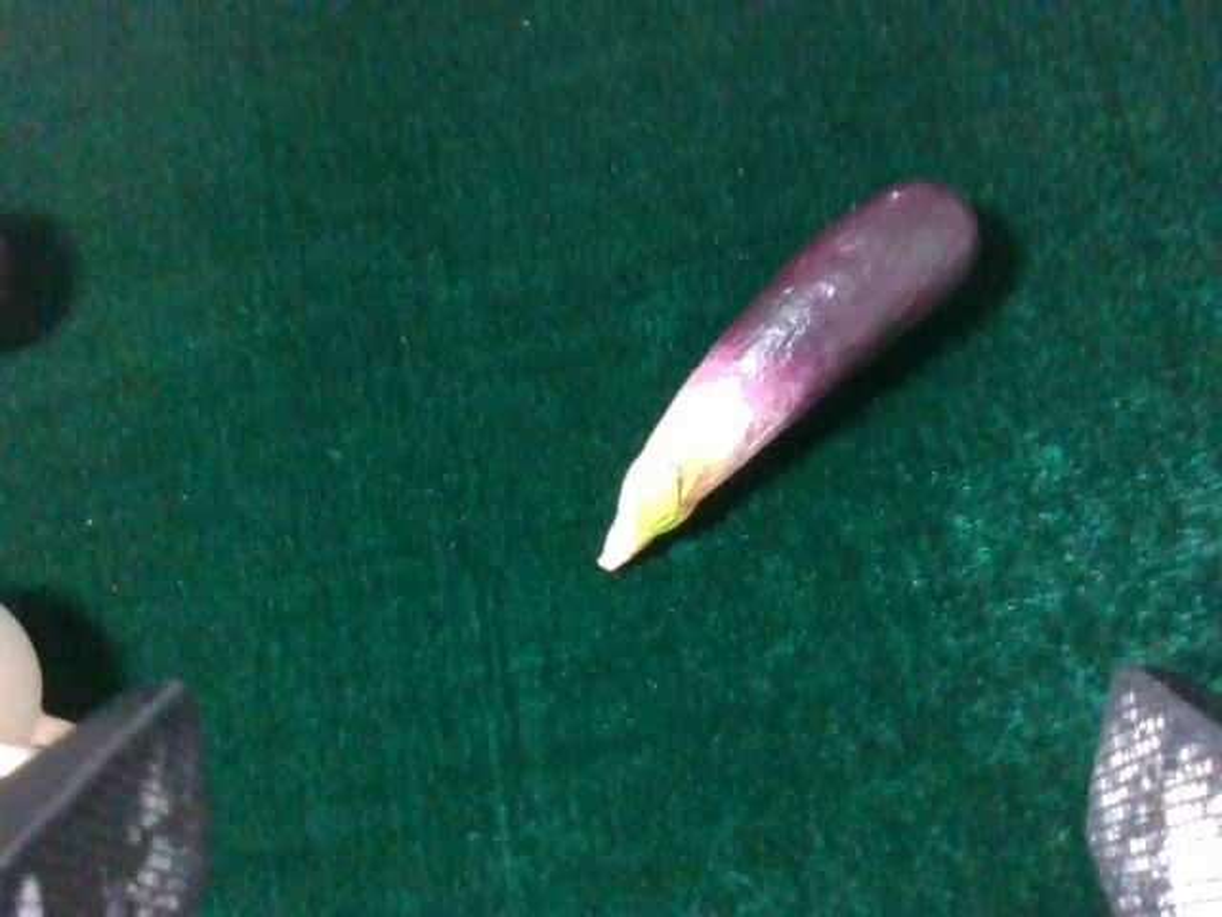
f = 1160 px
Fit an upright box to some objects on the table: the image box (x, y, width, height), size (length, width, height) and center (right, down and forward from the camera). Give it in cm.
- purple eggplant: [598, 181, 382, 390]; [16.9, 4.2, 4.2]; [5.4, -2.9, 40.4] cm

